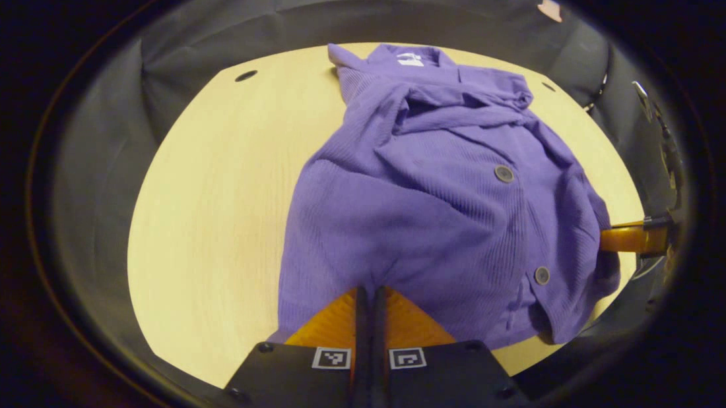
Quick one: depth of point 227,185?
(A) 14.6 cm
(B) 21.1 cm
(C) 30.4 cm
B
what is distance of point 343,90 to the camera
(A) 26.8 cm
(B) 40.0 cm
A
Determine whether point 486,171 is located at a distance greater than 10 cm from the camera.
(A) No
(B) Yes
B
